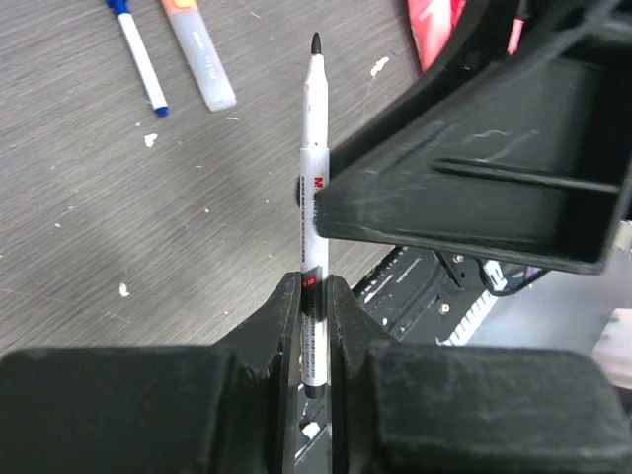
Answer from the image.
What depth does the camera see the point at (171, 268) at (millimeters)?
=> 274 mm.
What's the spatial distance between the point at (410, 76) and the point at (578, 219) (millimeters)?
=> 336 mm.
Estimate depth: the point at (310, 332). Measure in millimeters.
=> 142 mm.
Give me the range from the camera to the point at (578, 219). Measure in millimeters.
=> 112 mm.
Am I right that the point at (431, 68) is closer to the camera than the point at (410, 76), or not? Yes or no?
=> Yes.
